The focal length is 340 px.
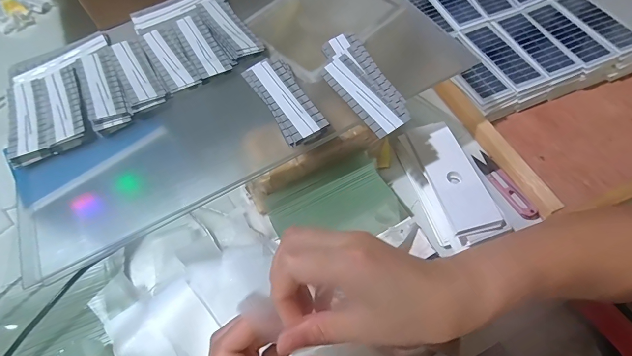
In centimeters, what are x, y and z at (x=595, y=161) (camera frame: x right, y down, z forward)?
(35.3, -2.1, 43.2)

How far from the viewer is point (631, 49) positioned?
1.519 feet

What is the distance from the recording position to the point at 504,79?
1.573 ft

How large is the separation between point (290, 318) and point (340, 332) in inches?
1.27

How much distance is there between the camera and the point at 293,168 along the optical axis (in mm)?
389

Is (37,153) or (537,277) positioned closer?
(537,277)

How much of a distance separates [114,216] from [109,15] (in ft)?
1.526

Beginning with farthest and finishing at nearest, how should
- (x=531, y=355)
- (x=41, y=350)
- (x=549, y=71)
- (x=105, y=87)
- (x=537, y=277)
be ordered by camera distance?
(x=531, y=355), (x=549, y=71), (x=105, y=87), (x=41, y=350), (x=537, y=277)

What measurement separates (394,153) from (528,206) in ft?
0.562

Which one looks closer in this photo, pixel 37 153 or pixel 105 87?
pixel 37 153

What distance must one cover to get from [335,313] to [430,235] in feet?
0.757

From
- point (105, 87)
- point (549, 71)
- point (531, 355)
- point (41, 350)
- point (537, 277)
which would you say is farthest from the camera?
point (531, 355)

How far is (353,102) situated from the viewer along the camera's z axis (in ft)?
1.248

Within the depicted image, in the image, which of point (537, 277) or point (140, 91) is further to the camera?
point (140, 91)

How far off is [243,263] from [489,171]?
0.329 meters

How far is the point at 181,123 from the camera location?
42.1cm

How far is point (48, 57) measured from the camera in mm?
460

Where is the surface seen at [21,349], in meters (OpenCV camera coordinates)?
(-0.308, 0.180, 0.363)

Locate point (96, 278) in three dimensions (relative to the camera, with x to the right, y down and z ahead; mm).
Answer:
(-249, 114, 393)

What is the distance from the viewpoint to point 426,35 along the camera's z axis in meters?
0.490

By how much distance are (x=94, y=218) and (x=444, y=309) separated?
0.371 m

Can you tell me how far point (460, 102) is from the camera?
0.494 meters

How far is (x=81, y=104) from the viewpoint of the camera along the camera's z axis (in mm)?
404
